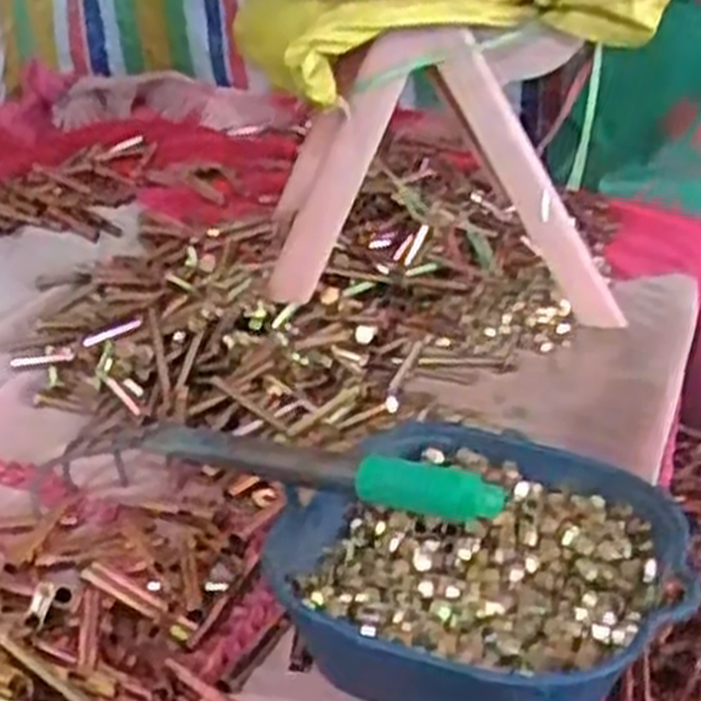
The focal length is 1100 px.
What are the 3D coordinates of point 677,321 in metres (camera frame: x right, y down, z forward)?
(0.363, -0.032, 1.222)

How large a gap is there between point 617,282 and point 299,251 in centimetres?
35.4

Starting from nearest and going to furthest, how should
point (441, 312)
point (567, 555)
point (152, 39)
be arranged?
point (567, 555), point (441, 312), point (152, 39)

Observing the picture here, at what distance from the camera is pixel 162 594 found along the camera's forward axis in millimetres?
696

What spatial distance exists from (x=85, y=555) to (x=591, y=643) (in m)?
0.334

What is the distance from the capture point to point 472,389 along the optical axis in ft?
3.253

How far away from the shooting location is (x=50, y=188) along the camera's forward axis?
1.356 metres

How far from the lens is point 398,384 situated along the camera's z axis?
98.9 cm

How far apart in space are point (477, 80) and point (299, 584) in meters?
0.486

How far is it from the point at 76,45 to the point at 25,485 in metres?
0.938

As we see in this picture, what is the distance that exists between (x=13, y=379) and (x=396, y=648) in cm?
51.5

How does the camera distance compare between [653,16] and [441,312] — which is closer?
[653,16]

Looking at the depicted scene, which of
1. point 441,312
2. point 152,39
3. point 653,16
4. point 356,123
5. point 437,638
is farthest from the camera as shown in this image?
point 152,39

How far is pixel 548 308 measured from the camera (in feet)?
3.664

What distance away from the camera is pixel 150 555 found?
0.713 m

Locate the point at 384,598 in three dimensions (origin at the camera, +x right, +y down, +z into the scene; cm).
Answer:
(1.9, 14.2, 62.9)

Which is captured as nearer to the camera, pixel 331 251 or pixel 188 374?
pixel 188 374

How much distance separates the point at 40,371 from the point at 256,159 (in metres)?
0.591

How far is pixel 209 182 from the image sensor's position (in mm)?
1404

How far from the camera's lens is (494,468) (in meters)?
0.723

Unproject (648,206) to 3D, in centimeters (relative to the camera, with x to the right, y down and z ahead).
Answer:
(37.7, -18.1, 139.6)

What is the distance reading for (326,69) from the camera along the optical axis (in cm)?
88.5

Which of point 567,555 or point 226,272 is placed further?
point 226,272
